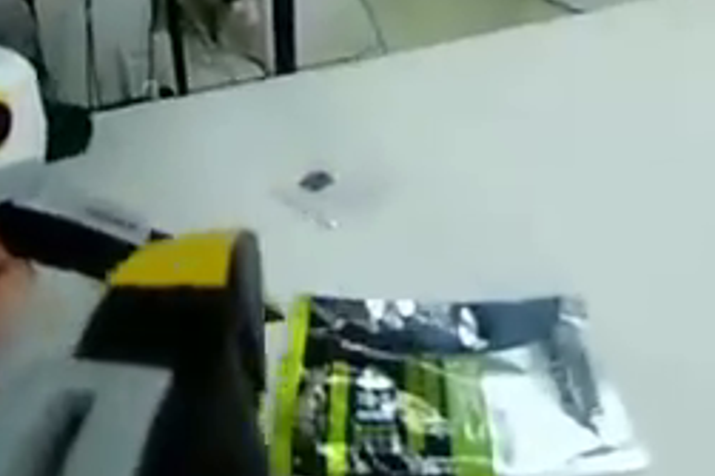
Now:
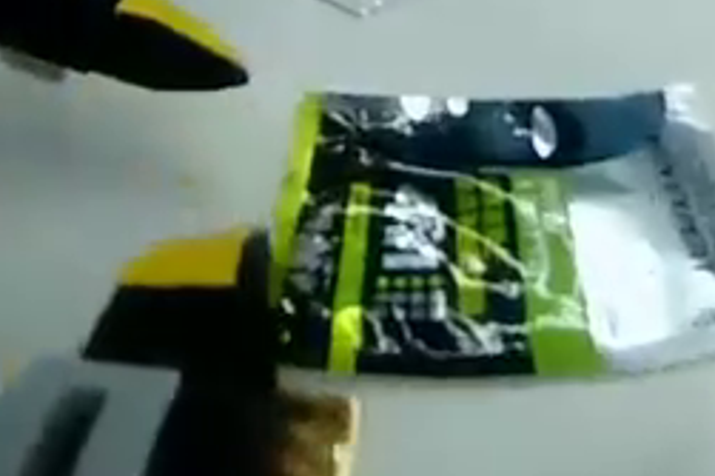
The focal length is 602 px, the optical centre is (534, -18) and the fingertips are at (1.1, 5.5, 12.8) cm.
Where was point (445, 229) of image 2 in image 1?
[398, 394]
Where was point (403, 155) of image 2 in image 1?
[368, 343]
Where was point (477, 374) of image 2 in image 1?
out of view
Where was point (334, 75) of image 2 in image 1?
[314, 280]
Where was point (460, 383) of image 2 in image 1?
out of view
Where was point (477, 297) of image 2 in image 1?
[420, 439]
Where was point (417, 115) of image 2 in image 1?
[378, 314]
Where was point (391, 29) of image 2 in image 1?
[356, 240]
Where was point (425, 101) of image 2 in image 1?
[383, 303]
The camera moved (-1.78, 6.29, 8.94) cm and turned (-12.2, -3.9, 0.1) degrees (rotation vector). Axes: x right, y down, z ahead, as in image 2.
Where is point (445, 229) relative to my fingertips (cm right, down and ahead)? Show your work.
Same point in image 1: (398, 394)
Lens distortion: too large to triangulate
Estimated depth ≈ 18.2 cm
Right of the camera ≈ -2.9 cm
Down from the camera ≈ 8.0 cm
From the fingertips = (right, down, depth) - fingertips = (-2.9, 8.0, 18.2) - (1.1, 5.5, 12.8) = (-4.0, 2.5, 5.4) cm
Between the fingers? no
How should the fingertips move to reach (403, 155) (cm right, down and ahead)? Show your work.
Same point in image 1: (368, 343)
Lens distortion: too large to triangulate
Estimated depth ≈ 20.6 cm
Right of the camera ≈ -4.7 cm
Down from the camera ≈ 6.2 cm
From the fingertips = (right, down, depth) - fingertips = (-4.7, 6.2, 20.6) - (1.1, 5.5, 12.8) = (-5.8, 0.7, 7.8) cm
Between the fingers? no
